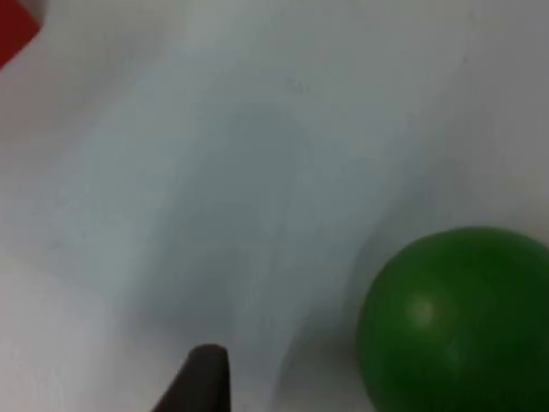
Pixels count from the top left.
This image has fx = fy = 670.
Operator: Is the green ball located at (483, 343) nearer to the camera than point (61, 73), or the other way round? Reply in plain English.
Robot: Between the green ball located at (483, 343) and point (61, 73), the nearer to the camera turns out to be the green ball located at (483, 343).
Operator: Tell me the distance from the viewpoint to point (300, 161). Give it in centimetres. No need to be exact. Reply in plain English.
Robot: The camera is separated from point (300, 161) by 15cm.
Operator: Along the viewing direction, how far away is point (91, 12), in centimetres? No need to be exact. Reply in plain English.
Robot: From where the picture was taken, point (91, 12) is about 15cm away.
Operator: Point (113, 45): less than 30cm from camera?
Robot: yes
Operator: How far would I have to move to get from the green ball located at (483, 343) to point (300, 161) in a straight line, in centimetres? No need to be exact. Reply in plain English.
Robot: The segment joining the green ball located at (483, 343) and point (300, 161) has a length of 6cm.
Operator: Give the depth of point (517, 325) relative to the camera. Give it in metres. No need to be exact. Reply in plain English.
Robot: From the lens, point (517, 325) is about 0.11m away.
